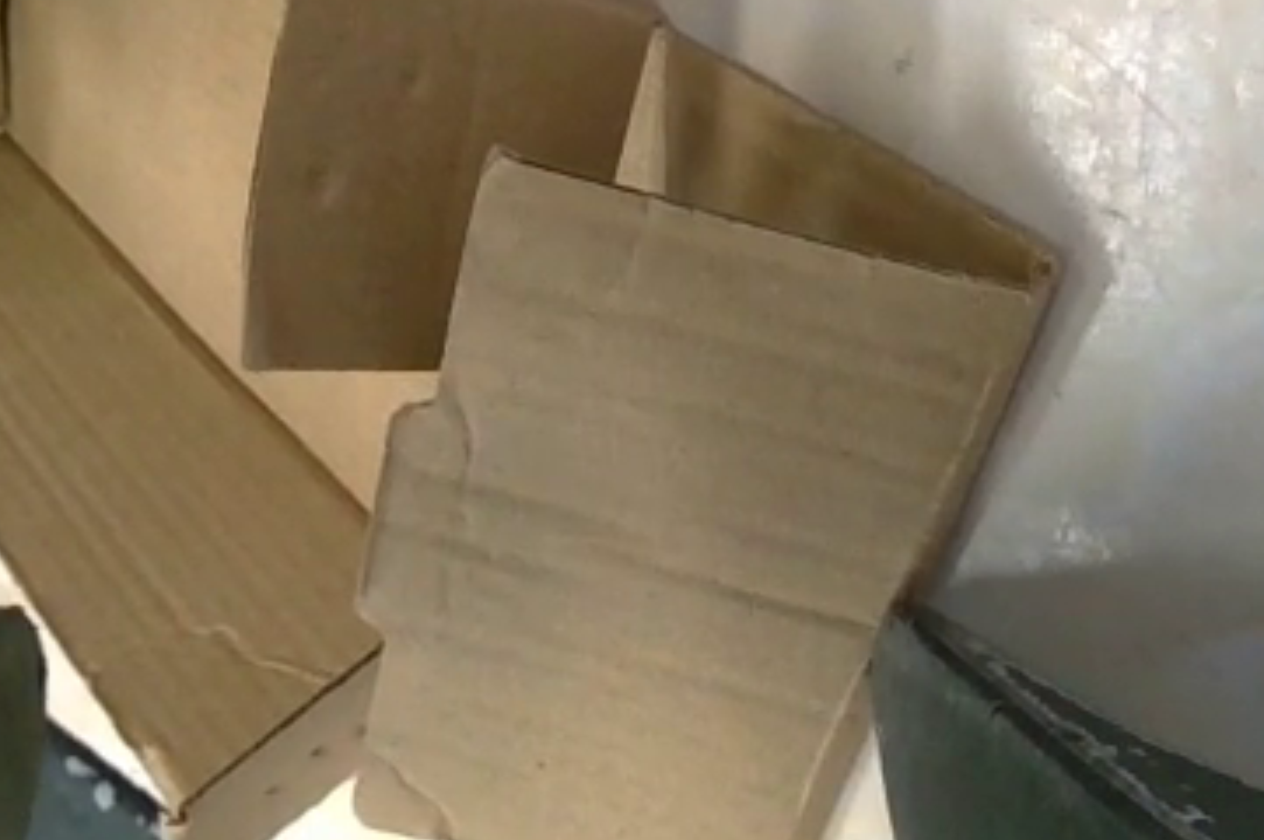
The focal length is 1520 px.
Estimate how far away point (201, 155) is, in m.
0.24
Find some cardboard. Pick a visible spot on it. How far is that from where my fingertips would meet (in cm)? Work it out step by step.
Where the fingertips would meet: at (457, 639), depth ≈ 14.9 cm
Cardboard: at (688, 456), depth ≈ 14.1 cm
Forward = object depth - fingertip depth = 14.1 - 14.9 = -0.8 cm
Right of the fingertips ≈ 2.2 cm
Down from the fingertips ≈ -1.8 cm
Straight-line distance = √(forward² + right² + down²) = √((-0.8)² + 2.2² + (-1.8)²) = 3.0 cm
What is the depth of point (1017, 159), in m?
0.13
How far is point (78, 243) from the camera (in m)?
0.28
